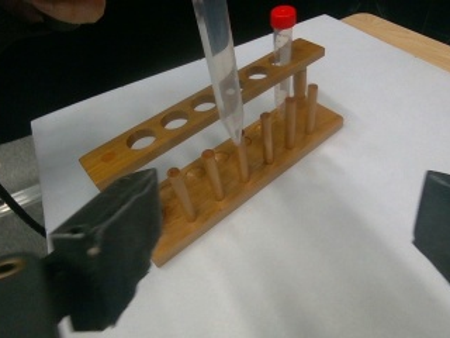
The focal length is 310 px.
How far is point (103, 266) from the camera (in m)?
0.061
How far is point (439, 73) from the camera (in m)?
0.399
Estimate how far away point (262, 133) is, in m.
0.268
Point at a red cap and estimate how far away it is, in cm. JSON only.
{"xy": [283, 14], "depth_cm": 25.1}
